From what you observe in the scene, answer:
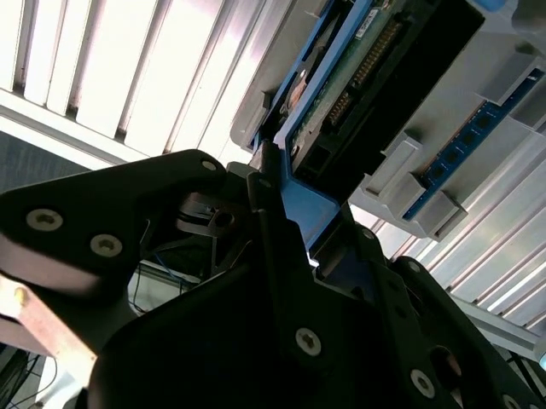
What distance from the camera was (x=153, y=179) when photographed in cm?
9.4

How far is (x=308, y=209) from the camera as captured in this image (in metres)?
0.13

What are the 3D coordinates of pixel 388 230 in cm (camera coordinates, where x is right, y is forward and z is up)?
(11.0, 31.9, -2.7)

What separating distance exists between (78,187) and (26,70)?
0.24 m

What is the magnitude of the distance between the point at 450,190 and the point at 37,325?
300 millimetres

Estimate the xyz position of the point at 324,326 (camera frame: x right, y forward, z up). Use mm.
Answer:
(11, 71, -26)

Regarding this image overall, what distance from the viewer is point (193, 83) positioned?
0.25 metres

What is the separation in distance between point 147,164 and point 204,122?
179 mm

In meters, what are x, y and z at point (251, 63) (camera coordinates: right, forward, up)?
(-0.015, 0.245, 0.100)

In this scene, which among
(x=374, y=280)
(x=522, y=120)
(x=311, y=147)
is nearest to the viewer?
(x=374, y=280)

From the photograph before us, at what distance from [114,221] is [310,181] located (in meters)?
0.07

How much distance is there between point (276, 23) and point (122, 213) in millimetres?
201

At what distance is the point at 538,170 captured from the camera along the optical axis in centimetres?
28.6

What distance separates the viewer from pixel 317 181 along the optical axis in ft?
0.42

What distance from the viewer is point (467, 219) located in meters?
0.31

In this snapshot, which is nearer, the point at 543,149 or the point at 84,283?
the point at 84,283

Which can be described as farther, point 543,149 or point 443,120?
point 543,149

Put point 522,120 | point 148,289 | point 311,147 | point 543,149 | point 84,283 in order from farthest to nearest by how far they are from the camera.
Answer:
point 148,289, point 543,149, point 522,120, point 311,147, point 84,283

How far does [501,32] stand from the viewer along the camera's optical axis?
0.705ft

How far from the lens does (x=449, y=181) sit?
0.28m

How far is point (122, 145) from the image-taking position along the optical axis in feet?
0.92

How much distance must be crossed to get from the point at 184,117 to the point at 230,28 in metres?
0.07

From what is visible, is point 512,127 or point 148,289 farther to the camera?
point 148,289
